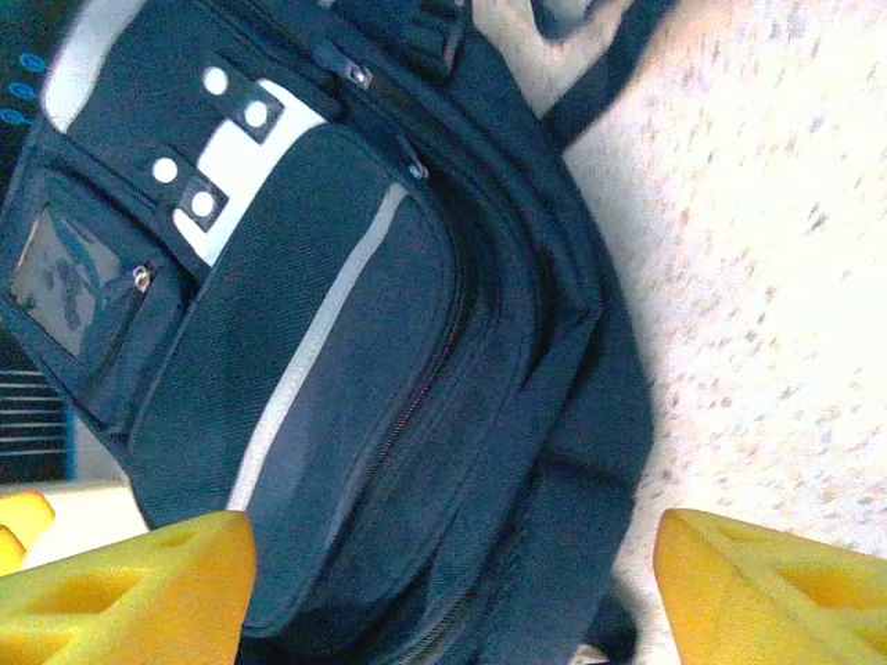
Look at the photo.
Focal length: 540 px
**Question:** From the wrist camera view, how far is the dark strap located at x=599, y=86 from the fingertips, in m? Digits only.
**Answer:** 0.213

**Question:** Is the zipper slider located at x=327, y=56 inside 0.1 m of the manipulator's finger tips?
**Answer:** Nope.

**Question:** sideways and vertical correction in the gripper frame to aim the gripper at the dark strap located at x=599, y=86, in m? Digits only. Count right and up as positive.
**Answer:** 0.065, 0.067

